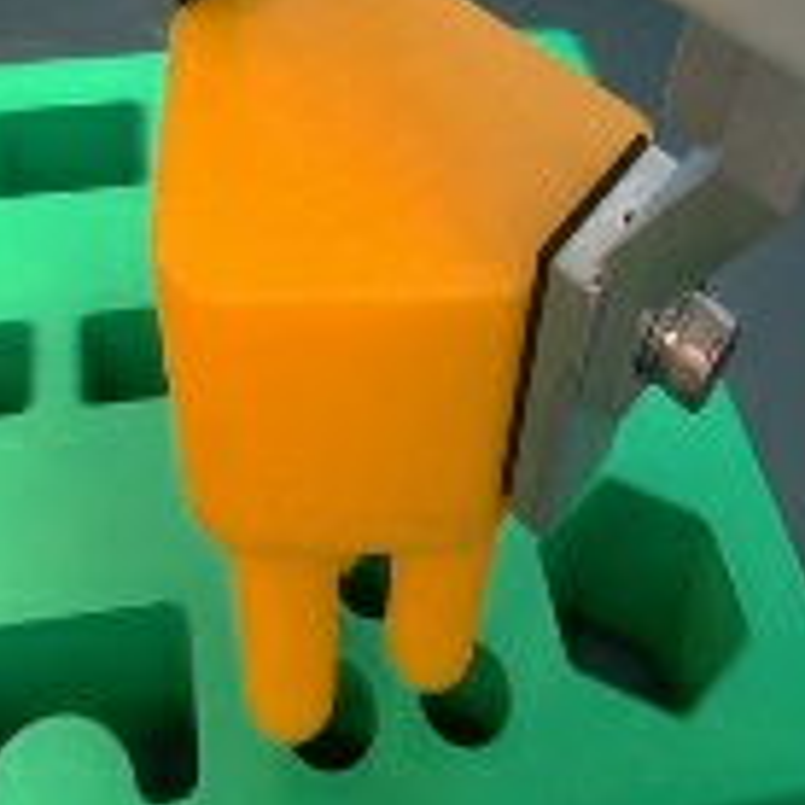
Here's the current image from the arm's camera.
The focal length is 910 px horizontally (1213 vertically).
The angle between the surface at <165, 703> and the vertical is 4 deg.
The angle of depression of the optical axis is 46 deg.
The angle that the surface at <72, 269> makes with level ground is 1 deg.
